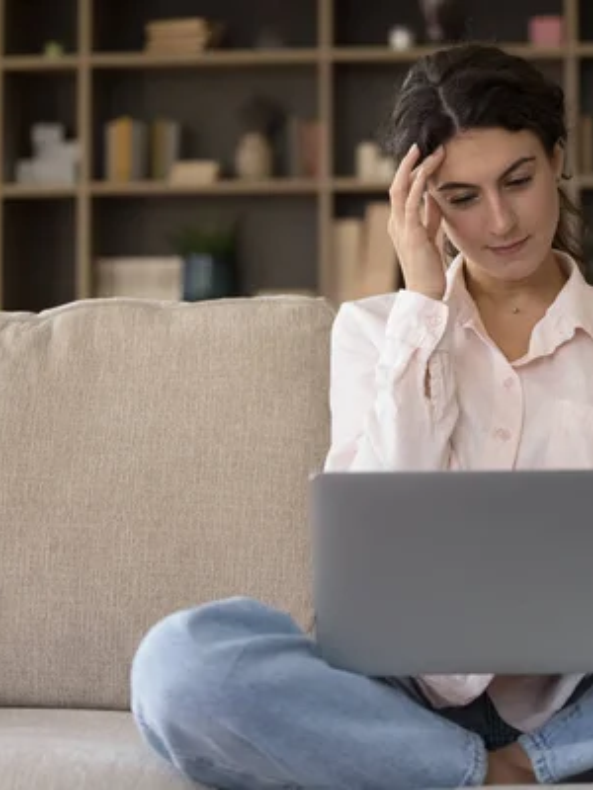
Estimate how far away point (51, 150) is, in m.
5.254
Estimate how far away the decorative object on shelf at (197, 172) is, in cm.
520.7
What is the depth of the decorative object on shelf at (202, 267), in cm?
520.3
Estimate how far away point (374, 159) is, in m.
5.176
